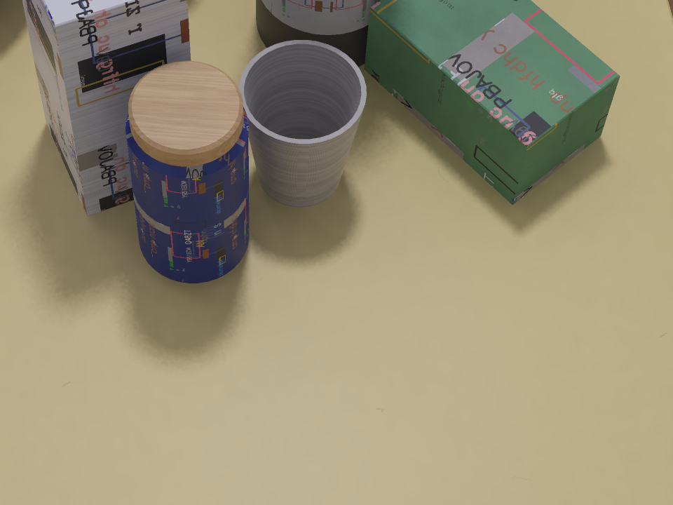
<question>Which is the closer of the two, the cup seen at (x=301, y=109) or the jar seen at (x=189, y=170)?</question>
<answer>jar</answer>
<question>What's the range from the camera to the box seen at (x=492, y=83)? (Unit: centimeters)</question>
<answer>95.6</answer>
<question>From where this photo was taken, how far away is the spot at pixel (x=192, y=38)? (Unit: centimeters)</question>
<answer>104.5</answer>
